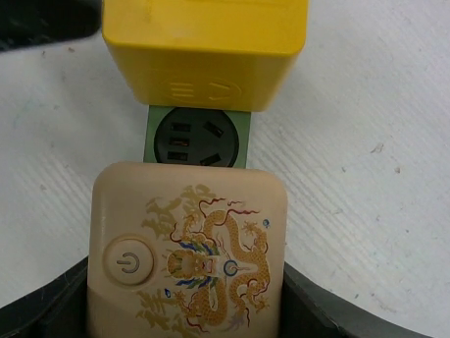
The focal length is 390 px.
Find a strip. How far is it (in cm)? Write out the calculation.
Position in the image: (195, 137)
Edge pixels: (146, 133), (248, 140)
Apparent size = √((248 − 146)² + (140 − 133)²) = 102 px
Real size ≈ 4.7 cm
Depth = focal length × real size / apparent size = 390 × 4.7 / 102 = 18.0 cm
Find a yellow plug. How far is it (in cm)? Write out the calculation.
Position in the image: (205, 29)
Edge pixels: (106, 43), (304, 43)
Apparent size = 304 − 106 = 198 px
Real size ≈ 5.7 cm
Depth = focal length × real size / apparent size = 390 × 5.7 / 198 = 11.2 cm
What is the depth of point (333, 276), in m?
0.20
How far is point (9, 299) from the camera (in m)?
0.22
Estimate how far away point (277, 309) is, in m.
0.11
